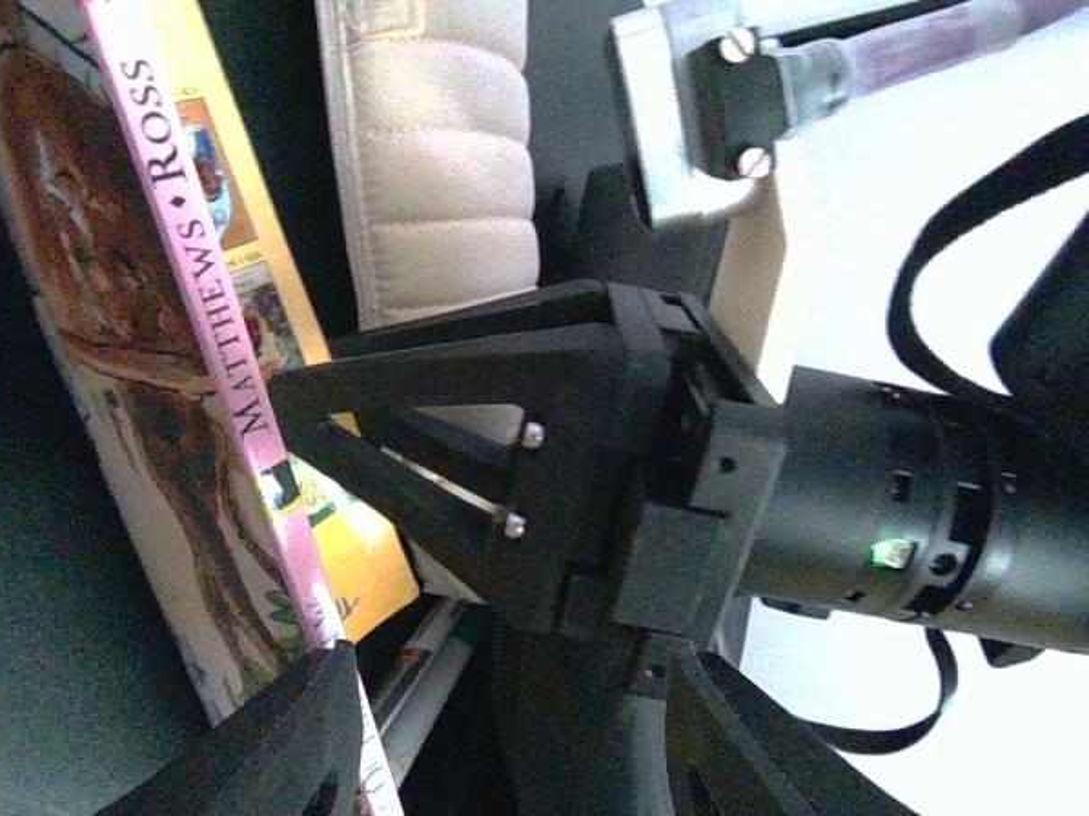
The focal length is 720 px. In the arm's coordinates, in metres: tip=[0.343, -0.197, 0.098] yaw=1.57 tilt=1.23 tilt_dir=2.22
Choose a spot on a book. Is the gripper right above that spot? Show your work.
Book: pixel (30, 99)
Where the gripper would land: (76, 648)
Offset right in the image ≈ -0.029 m
Offset up in the image ≈ 0.089 m
Image right, in the arm's axes = (cos(yaw), sin(yaw)) = (cos(1.57), sin(1.57)) = (0.001, 1.000)
Image up, in the arm's axes = (-sin(yaw), cos(yaw)) = (-1.000, 0.001)
Move = offset right * image right + offset up * image up = -0.029 * (0.001, 1.000) + 0.089 * (-1.000, 0.001) = (-0.089, -0.029) m
Goal = tip + move = (0.343, -0.197) + (-0.089, -0.029) = (0.254, -0.226) m
Length of the move = sqrt((-0.089)^2 + (-0.029)^2) = 0.094 m
Lined up (within 0.02 m)? 0.094 >= 0.02, so no
